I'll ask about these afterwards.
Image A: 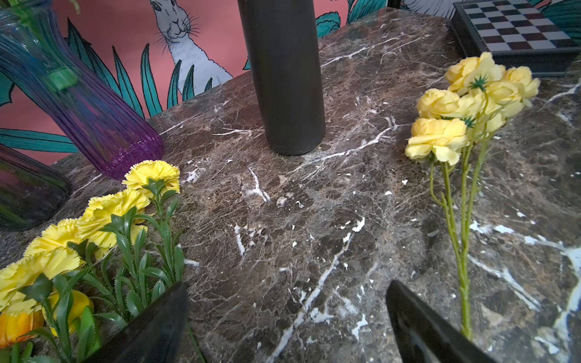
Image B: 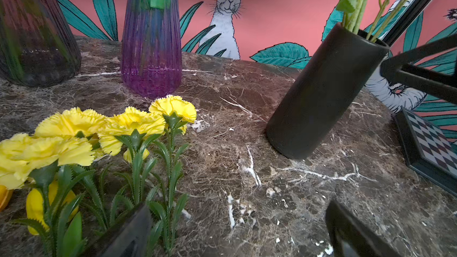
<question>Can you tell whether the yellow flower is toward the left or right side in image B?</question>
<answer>Left</answer>
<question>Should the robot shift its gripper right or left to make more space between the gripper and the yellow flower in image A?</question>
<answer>Right</answer>
